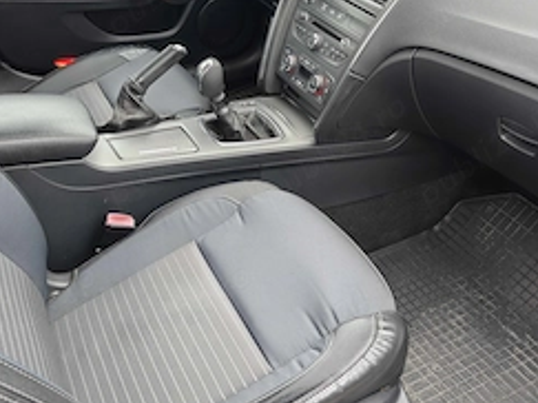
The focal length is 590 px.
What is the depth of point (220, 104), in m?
1.188
